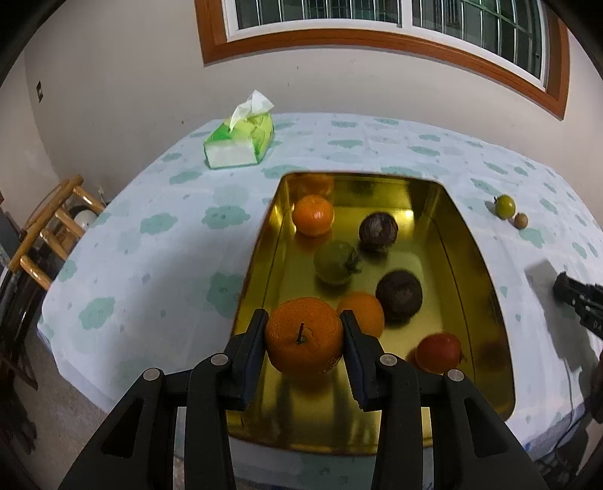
From the camera's view, to catch the green tissue pack before it topples sideways into the green fruit at [335, 259], put the support on its left or right side?
right
If the camera can't move and both are equally far away, which of the green fruit at [335, 259] or the green tissue pack would need a more telephoto setting to fill the picture?
the green fruit
Sweeping the green fruit at [335, 259] away from the green tissue pack means moving it which way in the image, right or left?
right
Which word should not go in the gap of 'in real life, the green fruit at [335, 259] is ___ than the green tissue pack', smaller or bigger?
bigger
